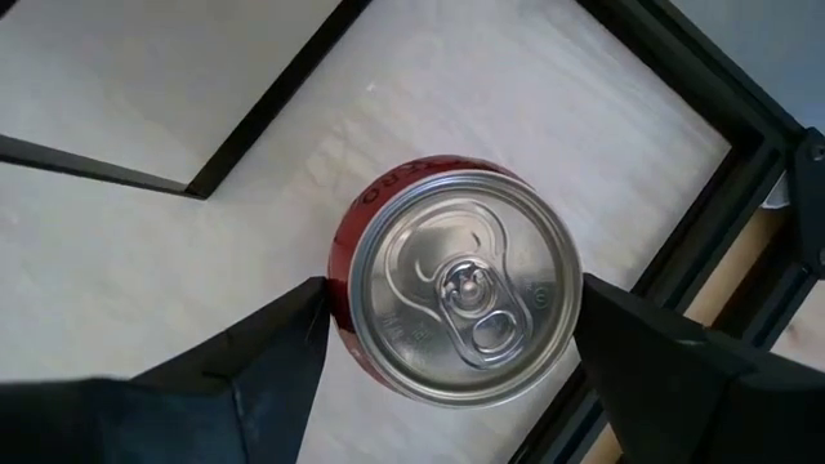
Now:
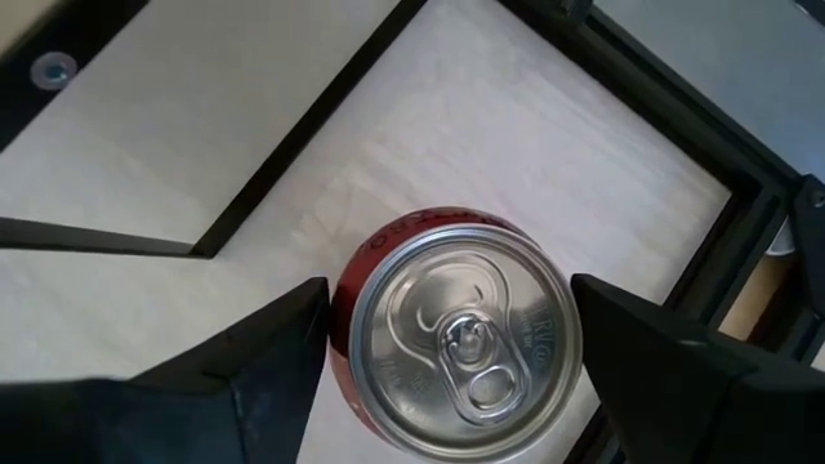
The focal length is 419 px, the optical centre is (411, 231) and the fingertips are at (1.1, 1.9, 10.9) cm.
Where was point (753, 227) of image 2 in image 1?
[752, 177]
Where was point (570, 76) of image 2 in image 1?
[577, 21]
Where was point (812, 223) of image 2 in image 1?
[810, 177]
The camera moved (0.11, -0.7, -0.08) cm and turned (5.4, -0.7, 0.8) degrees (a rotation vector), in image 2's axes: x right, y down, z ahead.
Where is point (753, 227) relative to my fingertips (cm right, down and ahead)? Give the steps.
Match in image 1: (752, 177)
Lens distortion: small, but the shift is too small to rely on once the turn is undone
Estimated depth ~ 23.0 cm
Right of the camera ~ 19.1 cm
Down from the camera ~ -0.2 cm
From the fingertips = (right, down, depth) - fingertips = (19.1, -0.2, 23.0) - (1.1, 1.9, 10.9) = (18.0, -2.1, 12.1) cm
Would the fingertips close on that exact spot? no
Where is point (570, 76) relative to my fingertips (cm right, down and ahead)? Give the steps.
Match in image 1: (577, 21)
Lens distortion: small, but the shift is too small to rely on once the turn is undone
Estimated depth ~ 23.1 cm
Right of the camera = (x - centre x) * depth / focal length = (570 - 411) * 23.1 / 419 = 8.8 cm
Down from the camera = (y - centre y) * depth / focal length = (76 - 231) * 23.1 / 419 = -8.5 cm
From the fingertips = (right, down, depth) - fingertips = (8.8, -8.5, 23.1) - (1.1, 1.9, 10.9) = (7.7, -10.4, 12.2) cm
Would the fingertips close on that exact spot? no
